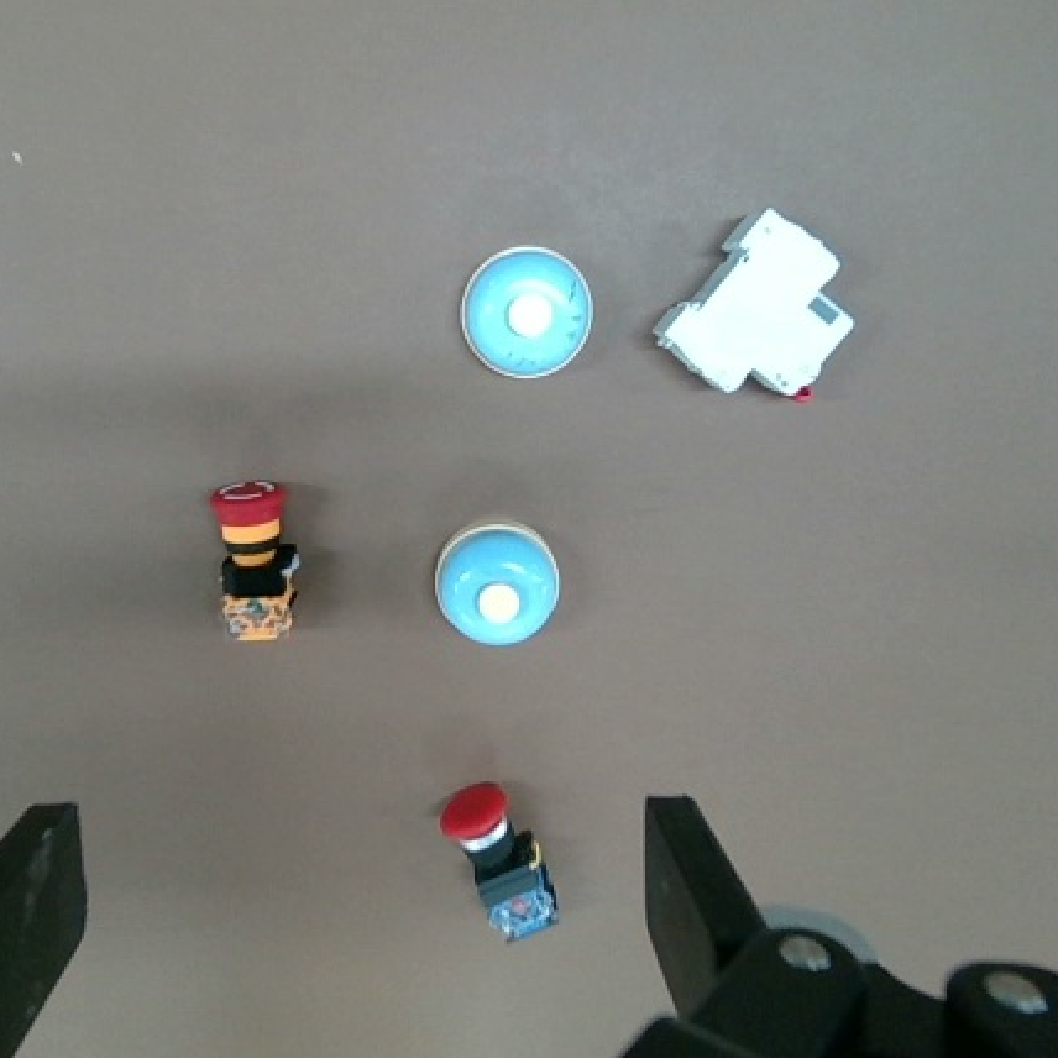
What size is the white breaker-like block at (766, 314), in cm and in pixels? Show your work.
Physical size ≈ 8.0 cm
Opposite edges: (709, 384), (824, 245)
Size in the image = √((824 − 709)² + (384 − 245)²) = 180 px
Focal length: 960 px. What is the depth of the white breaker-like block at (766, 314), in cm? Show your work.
Depth = focal length × physical size ÷ size in the image = 960 × 8.0 ÷ 180 = 42.7 cm
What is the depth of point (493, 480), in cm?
49.6
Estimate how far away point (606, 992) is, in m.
0.547
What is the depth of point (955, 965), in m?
0.534
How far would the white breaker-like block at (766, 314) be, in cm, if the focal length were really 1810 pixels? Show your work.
Depth = focal length × physical size ÷ size in the image = 1810 × 8.0 ÷ 180 = 80.4 cm
